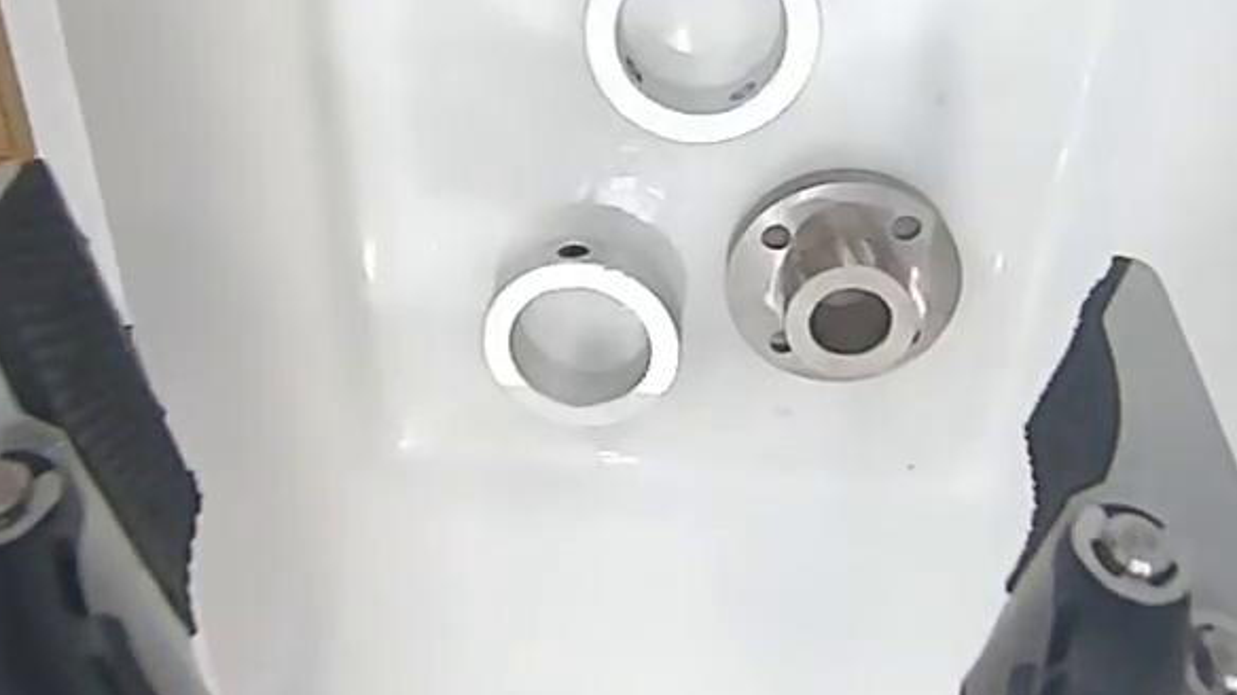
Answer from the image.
Please work out how wide the metal flanged bushing at (x=839, y=272) is. Give it in inches.
=> Around 2.1 in, I'd say.
How far off is the metal flanged bushing at (x=839, y=272) from the washer at (x=746, y=94) in inches?
=> That's roughly 1.8 in.
